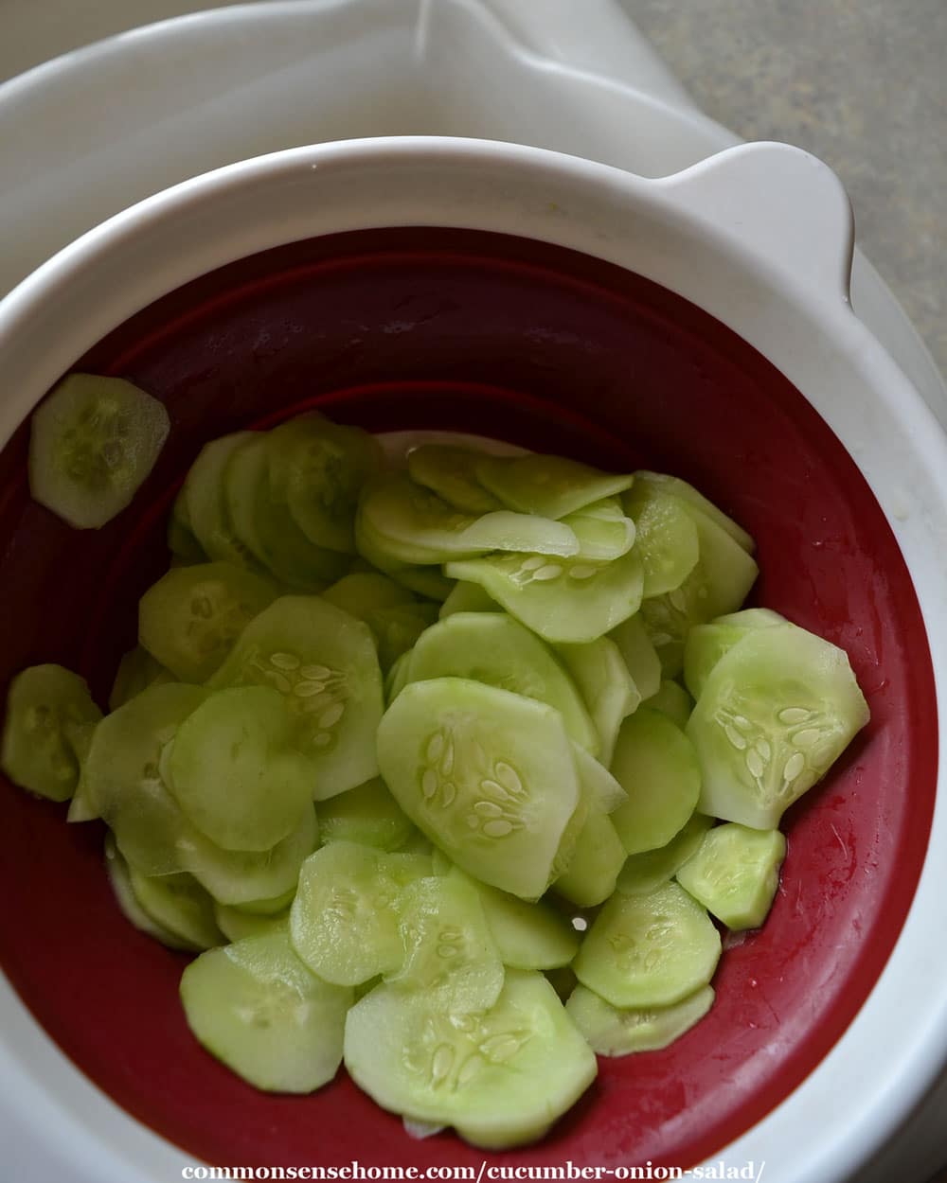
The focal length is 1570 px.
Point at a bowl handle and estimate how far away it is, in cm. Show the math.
Location: (773, 211)
Endpoints: (692, 166), (851, 258)
Apparent size = √((851 - 692)² + (258 - 166)²) = 184 px
Actual size ≈ 4.1 cm
Depth = focal length · actual size / apparent size = 1570 · 4.1 / 184 = 35.0 cm
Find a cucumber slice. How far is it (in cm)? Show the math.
Location: (473, 1060)
Endpoints: (345, 1049), (593, 1072)
Apparent size = √((593 - 345)² + (1072 - 1049)²) = 249 px
Actual size ≈ 5.7 cm
Depth = focal length · actual size / apparent size = 1570 · 5.7 / 249 = 35.9 cm
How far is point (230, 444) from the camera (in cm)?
39.9
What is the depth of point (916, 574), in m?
0.36
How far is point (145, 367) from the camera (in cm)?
36.3
